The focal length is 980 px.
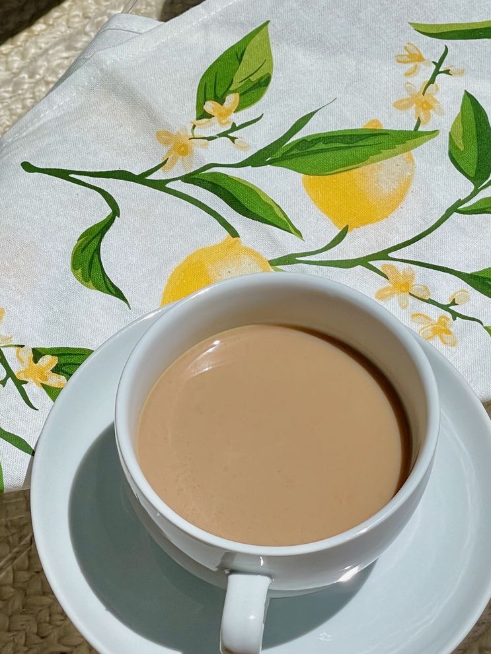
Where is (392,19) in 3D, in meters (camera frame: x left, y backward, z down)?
(-0.08, -0.50, -0.16)

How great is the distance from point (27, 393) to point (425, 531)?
18 centimetres

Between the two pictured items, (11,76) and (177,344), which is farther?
(11,76)

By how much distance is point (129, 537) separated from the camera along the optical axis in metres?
0.40

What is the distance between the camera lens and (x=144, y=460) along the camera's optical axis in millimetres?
368

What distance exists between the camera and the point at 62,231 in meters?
0.45

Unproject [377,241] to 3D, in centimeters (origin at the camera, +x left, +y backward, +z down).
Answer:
(-6, -45, -4)

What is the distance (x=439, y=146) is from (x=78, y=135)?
0.17 metres

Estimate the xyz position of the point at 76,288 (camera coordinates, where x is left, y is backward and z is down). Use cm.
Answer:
(8, -44, -2)

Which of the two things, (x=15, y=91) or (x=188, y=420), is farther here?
(x=15, y=91)

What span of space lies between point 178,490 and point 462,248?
173 millimetres

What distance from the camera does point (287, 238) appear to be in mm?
449

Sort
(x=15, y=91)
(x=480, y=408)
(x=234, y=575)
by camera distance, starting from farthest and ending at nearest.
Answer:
(x=15, y=91)
(x=480, y=408)
(x=234, y=575)

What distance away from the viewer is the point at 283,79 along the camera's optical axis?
19.1 inches

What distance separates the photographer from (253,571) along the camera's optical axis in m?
0.34

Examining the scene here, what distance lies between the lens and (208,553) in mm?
333

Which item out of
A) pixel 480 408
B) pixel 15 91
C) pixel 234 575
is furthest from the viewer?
pixel 15 91

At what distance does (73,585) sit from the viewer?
1.28 feet

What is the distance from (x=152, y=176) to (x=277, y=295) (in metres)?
0.12

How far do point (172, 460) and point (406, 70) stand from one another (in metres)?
0.24

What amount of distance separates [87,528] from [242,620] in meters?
0.10

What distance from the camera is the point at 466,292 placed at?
430mm

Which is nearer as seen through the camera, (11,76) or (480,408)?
(480,408)
